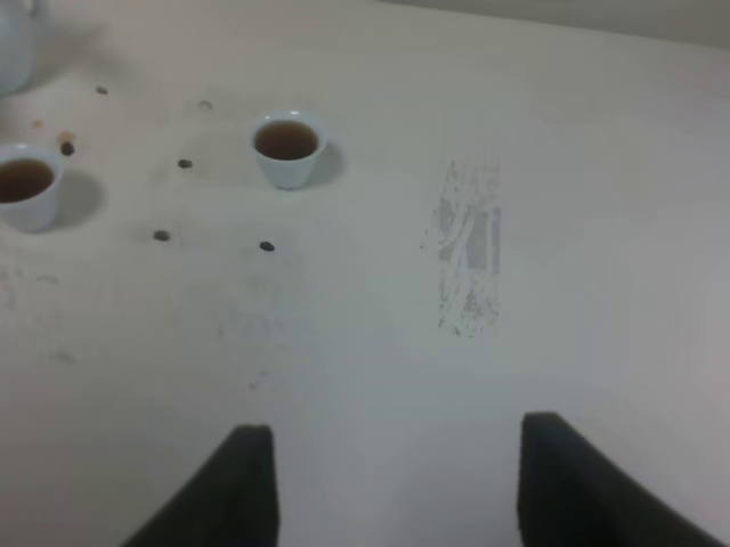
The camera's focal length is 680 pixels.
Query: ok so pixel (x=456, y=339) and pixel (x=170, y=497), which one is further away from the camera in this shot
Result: Pixel (x=456, y=339).
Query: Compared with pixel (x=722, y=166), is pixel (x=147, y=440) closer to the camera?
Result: Yes.
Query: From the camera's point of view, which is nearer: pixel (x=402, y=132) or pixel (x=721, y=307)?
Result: Pixel (x=721, y=307).
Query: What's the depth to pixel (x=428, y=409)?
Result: About 379 mm.
